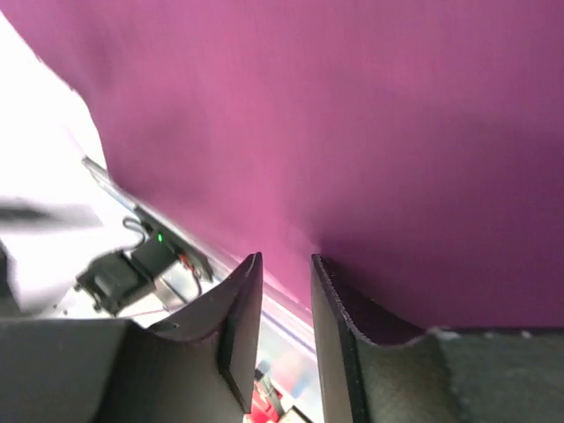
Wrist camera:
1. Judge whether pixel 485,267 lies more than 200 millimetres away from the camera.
no
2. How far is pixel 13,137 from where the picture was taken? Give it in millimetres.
I'd say 600 millimetres.
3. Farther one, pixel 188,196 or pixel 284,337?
Farther: pixel 284,337
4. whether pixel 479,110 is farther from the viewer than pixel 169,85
no
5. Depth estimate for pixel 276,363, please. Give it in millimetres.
Looks like 726 millimetres.
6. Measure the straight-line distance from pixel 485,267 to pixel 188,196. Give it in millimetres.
That's roughly 153 millimetres.
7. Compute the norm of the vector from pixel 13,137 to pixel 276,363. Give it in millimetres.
Best guess: 650 millimetres.
